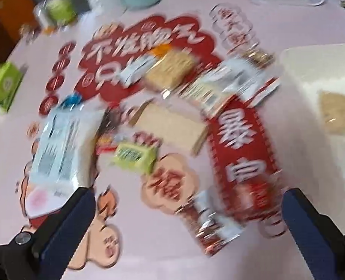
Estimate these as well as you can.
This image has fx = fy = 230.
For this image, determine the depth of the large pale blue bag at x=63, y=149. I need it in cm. 34.7 centimetres
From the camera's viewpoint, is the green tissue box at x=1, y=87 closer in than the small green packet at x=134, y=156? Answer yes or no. no
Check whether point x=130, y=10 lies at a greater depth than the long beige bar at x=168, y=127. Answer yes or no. yes
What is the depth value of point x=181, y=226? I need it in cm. 29.6 centimetres
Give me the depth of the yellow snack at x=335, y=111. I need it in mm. 302 millimetres
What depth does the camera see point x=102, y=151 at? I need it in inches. 14.7 inches
